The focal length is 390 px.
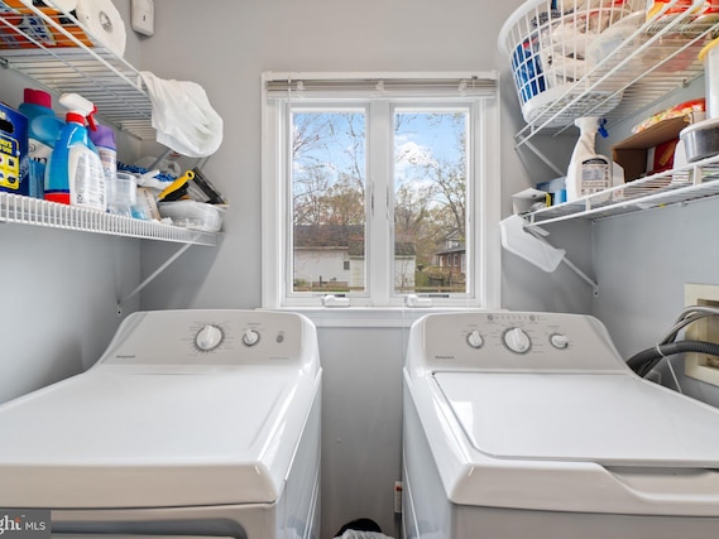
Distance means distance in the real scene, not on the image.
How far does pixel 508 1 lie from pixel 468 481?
187 centimetres

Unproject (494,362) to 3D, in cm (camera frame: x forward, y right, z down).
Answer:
(120, 42, 29)

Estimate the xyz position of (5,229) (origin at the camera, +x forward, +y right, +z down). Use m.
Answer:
(1.09, -0.97, -0.11)

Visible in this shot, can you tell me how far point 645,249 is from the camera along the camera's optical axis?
4.35 ft

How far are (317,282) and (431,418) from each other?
107 centimetres

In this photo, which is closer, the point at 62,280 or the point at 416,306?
the point at 62,280

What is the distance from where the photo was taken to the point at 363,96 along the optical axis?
65.5 inches

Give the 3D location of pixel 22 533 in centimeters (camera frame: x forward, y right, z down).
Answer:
(58, -50, 39)

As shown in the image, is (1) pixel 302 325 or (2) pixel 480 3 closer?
(1) pixel 302 325

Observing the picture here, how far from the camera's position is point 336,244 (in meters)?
1.80

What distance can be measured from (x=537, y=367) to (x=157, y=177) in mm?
1394

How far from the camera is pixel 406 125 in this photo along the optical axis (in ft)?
5.88

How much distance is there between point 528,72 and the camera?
4.34 ft

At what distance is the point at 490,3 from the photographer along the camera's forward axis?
65.0 inches

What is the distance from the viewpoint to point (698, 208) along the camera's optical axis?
110cm

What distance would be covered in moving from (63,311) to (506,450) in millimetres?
1396

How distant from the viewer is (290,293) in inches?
70.9

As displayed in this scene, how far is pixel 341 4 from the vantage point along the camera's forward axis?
1672 mm

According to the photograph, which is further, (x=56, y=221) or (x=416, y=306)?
(x=416, y=306)

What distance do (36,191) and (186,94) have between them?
0.55m

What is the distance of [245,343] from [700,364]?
135 centimetres

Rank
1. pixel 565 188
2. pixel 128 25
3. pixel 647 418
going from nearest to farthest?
pixel 647 418, pixel 565 188, pixel 128 25

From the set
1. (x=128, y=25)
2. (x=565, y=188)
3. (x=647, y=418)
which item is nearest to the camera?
(x=647, y=418)
